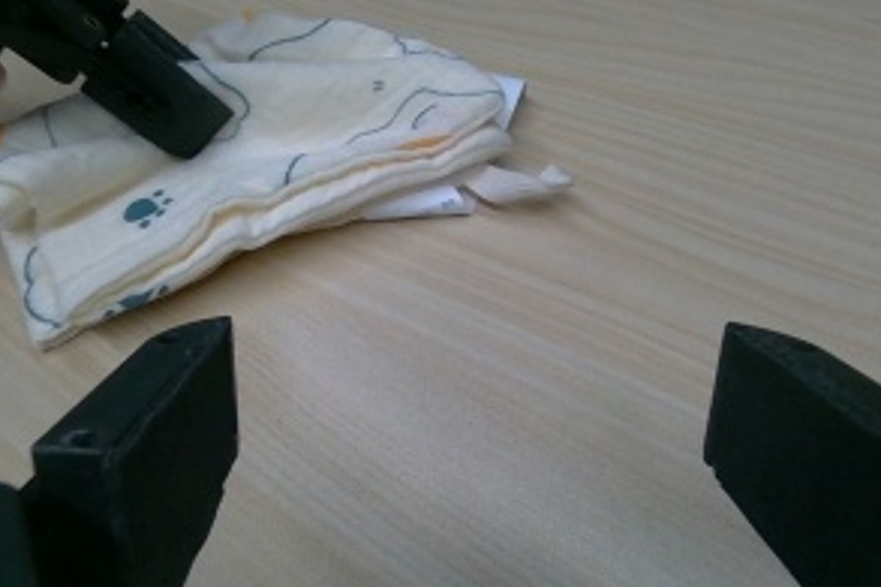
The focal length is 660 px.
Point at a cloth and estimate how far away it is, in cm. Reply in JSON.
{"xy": [368, 109], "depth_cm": 21.3}
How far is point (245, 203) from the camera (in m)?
0.189
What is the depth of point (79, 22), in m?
0.182
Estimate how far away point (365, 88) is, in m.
0.215
